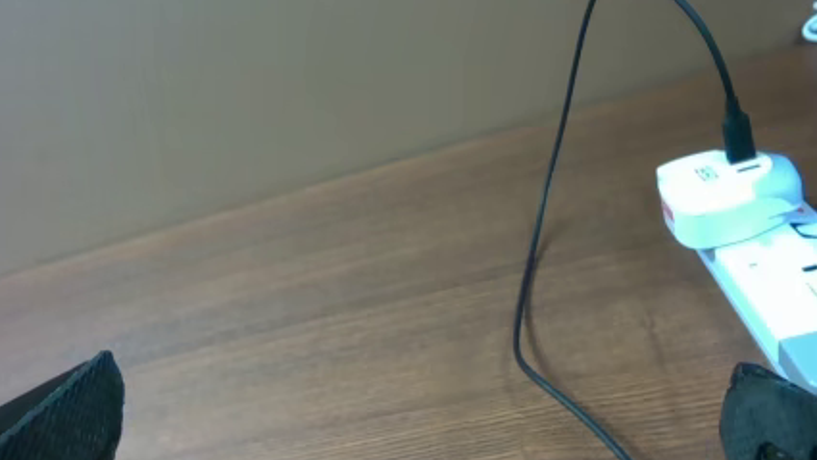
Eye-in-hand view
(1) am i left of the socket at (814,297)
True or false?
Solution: True.
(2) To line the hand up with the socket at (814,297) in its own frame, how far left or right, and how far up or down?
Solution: Right: 7.2 inches, down: 4.2 inches.
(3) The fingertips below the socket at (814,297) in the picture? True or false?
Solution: True.
